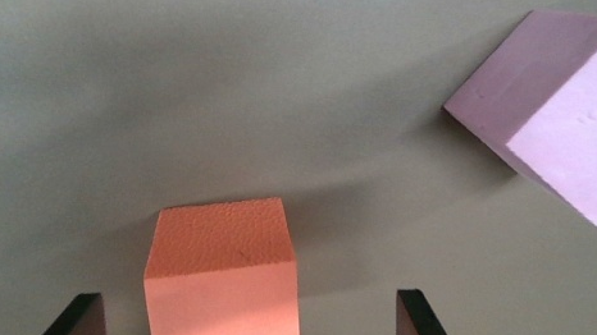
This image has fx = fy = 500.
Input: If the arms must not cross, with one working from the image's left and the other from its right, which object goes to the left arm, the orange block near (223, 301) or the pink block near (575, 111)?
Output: the orange block
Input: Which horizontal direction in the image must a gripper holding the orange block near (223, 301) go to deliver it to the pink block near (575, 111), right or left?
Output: right
